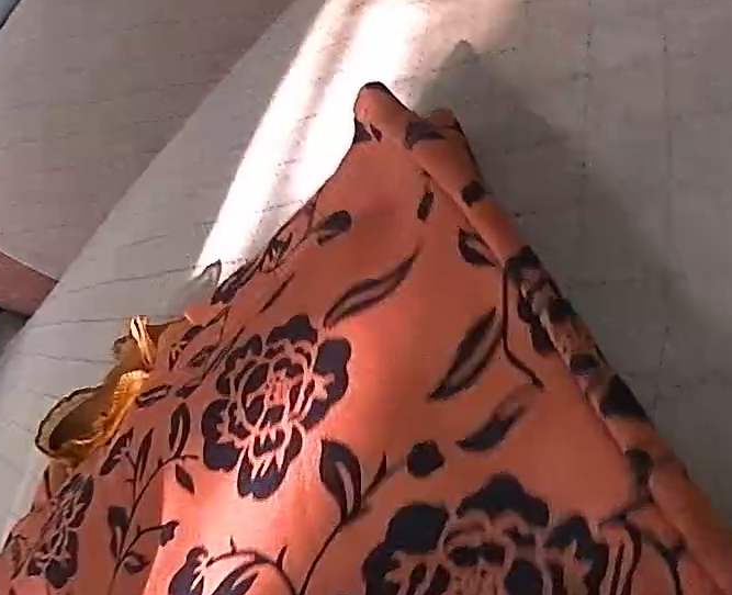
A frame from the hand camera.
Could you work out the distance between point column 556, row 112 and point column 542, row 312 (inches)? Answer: About 5 inches.
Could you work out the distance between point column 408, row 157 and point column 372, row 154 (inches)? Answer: About 1 inch.
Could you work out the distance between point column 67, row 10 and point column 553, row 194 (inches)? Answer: About 22 inches.
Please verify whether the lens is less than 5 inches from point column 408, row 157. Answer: No.
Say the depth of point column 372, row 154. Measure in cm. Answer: About 28 centimeters.
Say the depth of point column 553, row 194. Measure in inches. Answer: About 9 inches.
